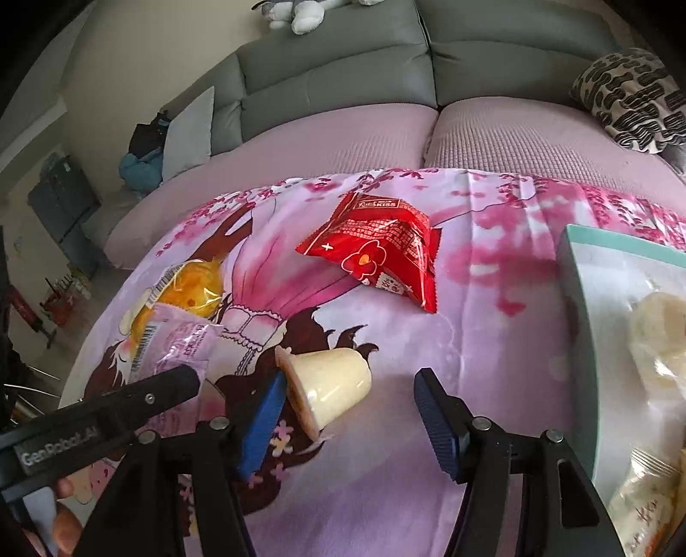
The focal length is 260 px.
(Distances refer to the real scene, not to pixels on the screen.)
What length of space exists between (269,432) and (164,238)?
0.401 metres

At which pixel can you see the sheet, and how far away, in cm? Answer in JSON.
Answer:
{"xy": [493, 343], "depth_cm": 11.9}

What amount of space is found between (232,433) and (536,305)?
0.157m

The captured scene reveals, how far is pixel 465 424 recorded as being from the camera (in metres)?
0.074

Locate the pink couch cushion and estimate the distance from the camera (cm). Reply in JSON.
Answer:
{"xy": [536, 142], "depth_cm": 24.7}

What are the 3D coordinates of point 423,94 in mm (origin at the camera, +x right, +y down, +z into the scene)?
(230, -634, 590)

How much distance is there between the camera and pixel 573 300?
9.9 cm

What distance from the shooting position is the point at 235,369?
0.156m

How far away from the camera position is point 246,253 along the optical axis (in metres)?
0.222

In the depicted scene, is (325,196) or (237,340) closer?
(237,340)

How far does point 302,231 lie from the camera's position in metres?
0.222

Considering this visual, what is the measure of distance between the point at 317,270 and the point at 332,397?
0.107 meters

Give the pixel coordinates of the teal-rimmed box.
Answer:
(577, 343)

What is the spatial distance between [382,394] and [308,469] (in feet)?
0.171

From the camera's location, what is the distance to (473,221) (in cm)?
17.5

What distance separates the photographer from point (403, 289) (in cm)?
15.4

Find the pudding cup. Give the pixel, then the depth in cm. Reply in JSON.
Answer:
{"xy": [330, 386], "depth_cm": 10.8}

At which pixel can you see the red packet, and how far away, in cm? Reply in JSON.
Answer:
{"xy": [377, 249], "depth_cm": 14.6}

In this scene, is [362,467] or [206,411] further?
[206,411]

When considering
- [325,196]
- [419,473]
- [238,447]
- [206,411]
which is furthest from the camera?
[325,196]

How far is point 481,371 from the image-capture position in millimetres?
112

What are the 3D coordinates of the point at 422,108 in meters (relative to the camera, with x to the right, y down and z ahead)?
(0.212, -0.558, 0.583)
